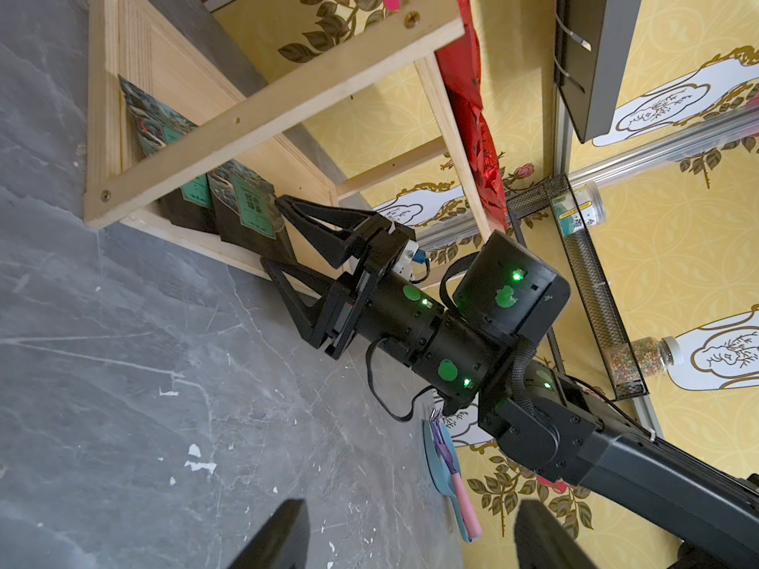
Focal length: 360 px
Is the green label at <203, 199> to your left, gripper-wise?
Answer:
yes
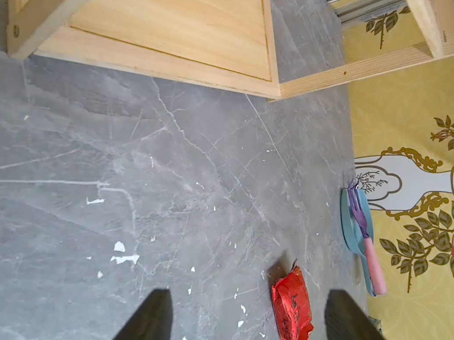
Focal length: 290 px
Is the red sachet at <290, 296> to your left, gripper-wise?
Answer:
no
